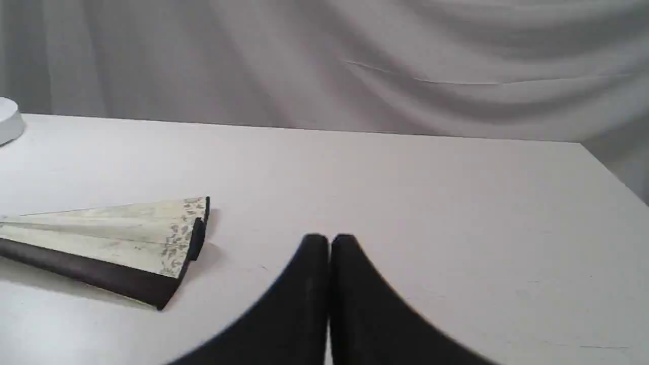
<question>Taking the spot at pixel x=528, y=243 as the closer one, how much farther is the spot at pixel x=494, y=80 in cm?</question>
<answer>Roughly 102.8 cm.</answer>
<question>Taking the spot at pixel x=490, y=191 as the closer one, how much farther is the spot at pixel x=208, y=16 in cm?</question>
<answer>Roughly 82.9 cm.</answer>
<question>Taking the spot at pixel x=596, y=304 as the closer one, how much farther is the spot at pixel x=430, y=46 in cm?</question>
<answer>Roughly 105.4 cm.</answer>
